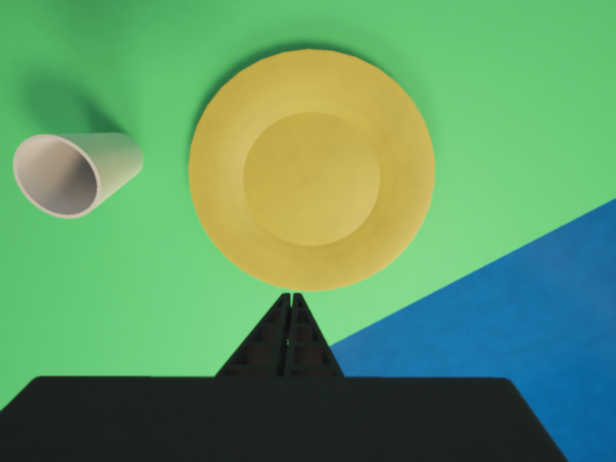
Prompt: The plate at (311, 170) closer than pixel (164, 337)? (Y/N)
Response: Y

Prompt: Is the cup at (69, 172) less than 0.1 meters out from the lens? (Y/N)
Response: N

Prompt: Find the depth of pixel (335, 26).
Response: about 322 millimeters

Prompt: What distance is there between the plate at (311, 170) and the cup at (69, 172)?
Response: about 237 millimeters

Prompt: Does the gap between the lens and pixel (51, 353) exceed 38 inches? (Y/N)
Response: N

